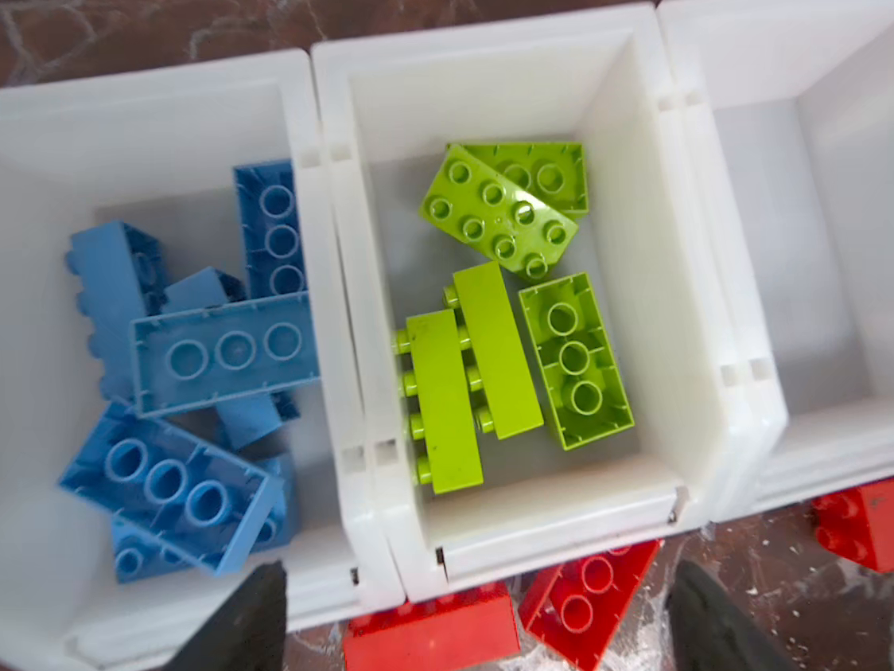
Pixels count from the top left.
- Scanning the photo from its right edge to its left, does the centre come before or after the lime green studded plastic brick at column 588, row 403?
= after
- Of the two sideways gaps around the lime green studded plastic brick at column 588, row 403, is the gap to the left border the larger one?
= yes
